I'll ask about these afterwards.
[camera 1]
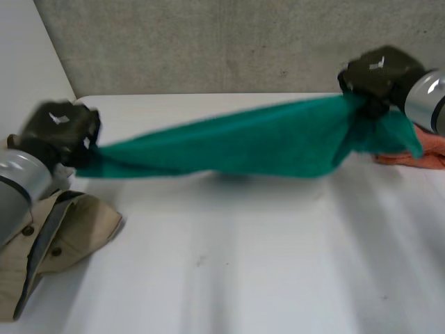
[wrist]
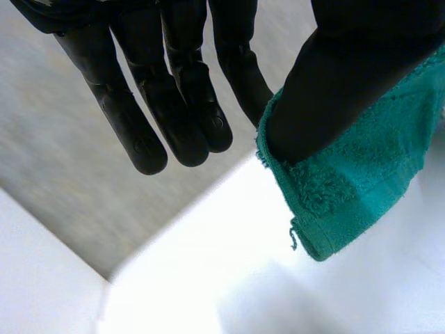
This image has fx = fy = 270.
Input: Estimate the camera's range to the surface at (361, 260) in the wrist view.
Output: The camera is 276 millimetres from the surface at (361, 260) in the wrist view.
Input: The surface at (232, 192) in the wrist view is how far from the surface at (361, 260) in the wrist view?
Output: Around 350 millimetres, point to point.
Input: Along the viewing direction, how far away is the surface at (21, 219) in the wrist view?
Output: Looks like 552 millimetres.
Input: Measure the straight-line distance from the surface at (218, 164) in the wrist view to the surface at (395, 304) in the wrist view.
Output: Just about 526 millimetres.
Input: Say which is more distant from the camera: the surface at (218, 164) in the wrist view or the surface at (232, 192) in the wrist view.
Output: The surface at (218, 164) in the wrist view is further.
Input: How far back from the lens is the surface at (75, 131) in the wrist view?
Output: Around 601 millimetres.
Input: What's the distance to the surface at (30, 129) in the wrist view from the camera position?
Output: Roughly 575 millimetres.
